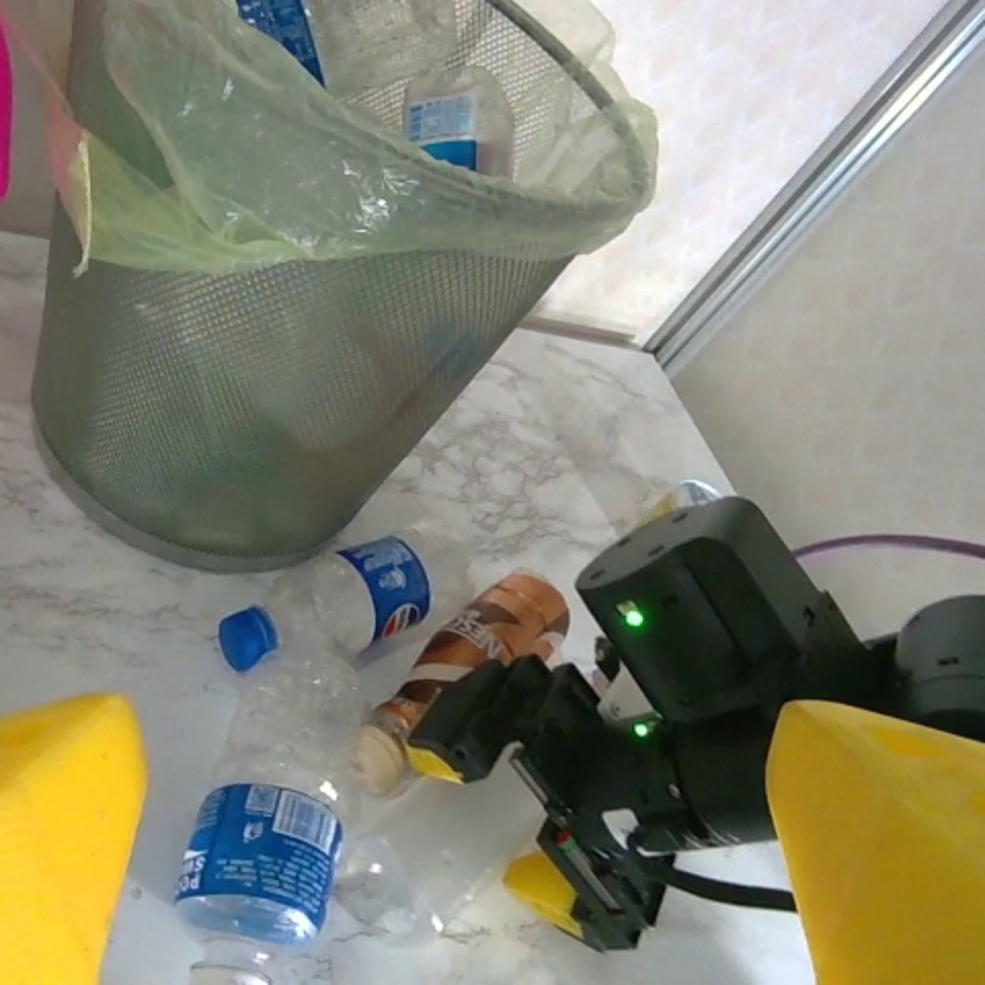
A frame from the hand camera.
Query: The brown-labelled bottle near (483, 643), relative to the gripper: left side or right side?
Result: Right.
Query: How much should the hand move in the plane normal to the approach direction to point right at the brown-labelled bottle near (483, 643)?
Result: Right: 13 millimeters and down: 226 millimeters.
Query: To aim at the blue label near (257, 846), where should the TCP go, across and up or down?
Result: Left: 80 millimeters and down: 210 millimeters.
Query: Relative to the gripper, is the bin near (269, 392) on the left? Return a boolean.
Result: True
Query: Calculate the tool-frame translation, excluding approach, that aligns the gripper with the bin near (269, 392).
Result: Left: 84 millimeters and down: 64 millimeters.
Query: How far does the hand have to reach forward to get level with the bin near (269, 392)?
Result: Approx. 256 millimeters.
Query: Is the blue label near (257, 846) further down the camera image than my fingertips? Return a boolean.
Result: True.
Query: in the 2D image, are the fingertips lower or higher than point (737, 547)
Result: Lower.
